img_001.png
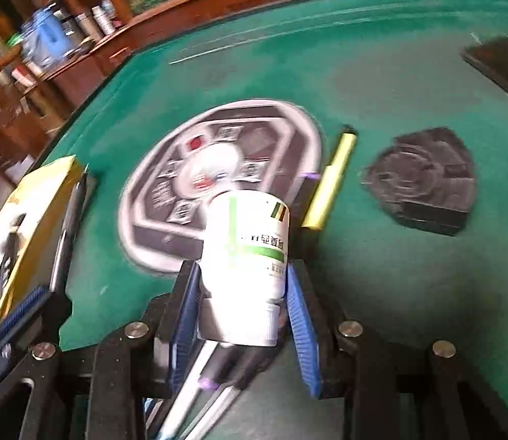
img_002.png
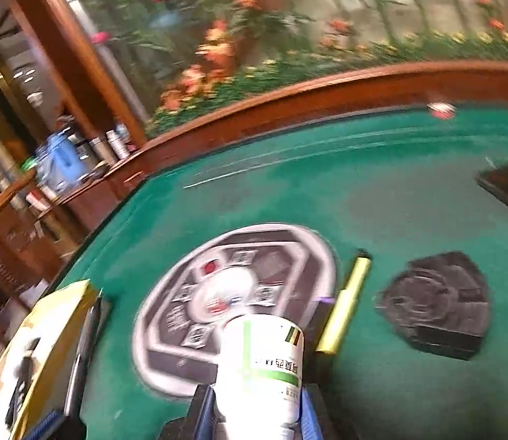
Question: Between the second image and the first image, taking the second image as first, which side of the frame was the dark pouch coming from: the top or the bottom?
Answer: the bottom

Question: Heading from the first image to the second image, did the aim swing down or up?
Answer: up

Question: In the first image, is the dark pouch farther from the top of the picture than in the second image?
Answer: no

